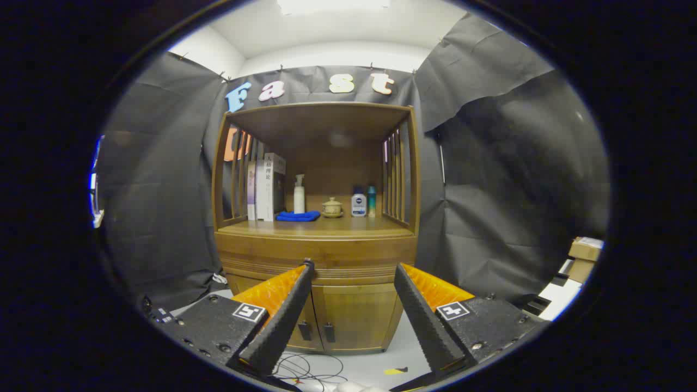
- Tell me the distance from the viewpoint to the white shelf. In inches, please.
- I don't see a white shelf.
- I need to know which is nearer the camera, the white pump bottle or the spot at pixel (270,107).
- I'd say the spot at pixel (270,107).
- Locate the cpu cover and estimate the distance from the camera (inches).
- No cpu cover in view, so I can't say.
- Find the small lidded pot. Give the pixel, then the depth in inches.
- (331,207), 26.0 inches
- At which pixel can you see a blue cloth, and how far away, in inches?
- (298,216), 23.1 inches
